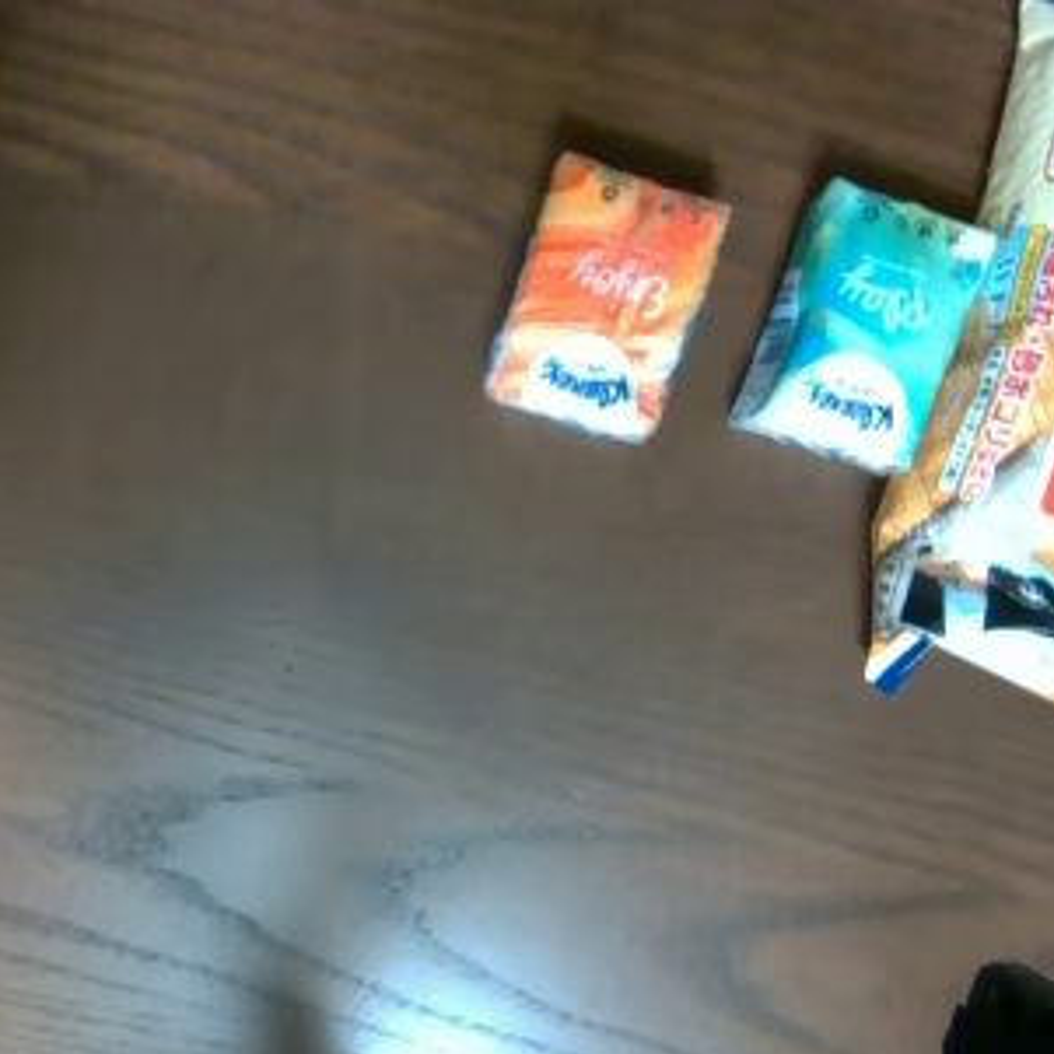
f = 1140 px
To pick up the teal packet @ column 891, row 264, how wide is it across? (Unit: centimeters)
That'd be about 5.2 cm.
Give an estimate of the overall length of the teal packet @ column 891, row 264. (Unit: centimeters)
It comes to about 7.4 cm.
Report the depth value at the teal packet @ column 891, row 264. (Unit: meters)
Estimated at 0.325 m.
